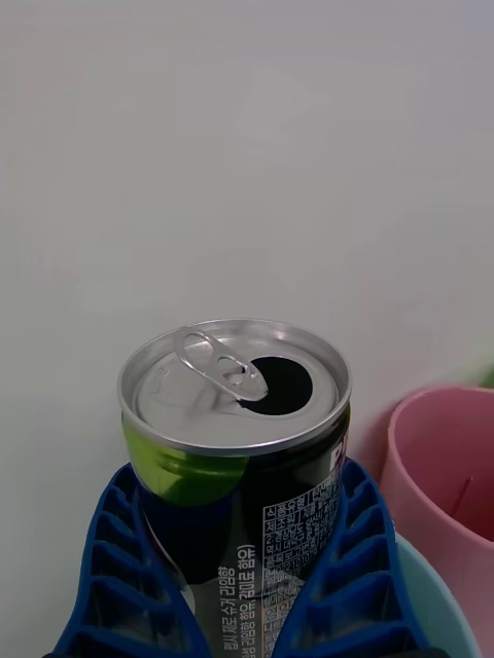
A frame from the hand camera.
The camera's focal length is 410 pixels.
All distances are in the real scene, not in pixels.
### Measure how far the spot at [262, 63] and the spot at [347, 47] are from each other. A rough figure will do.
5 cm

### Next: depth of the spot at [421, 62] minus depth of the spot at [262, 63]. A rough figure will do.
4 cm

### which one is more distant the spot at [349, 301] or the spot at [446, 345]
the spot at [446, 345]

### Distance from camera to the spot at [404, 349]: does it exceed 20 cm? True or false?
true

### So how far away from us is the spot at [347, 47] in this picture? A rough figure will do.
19 cm

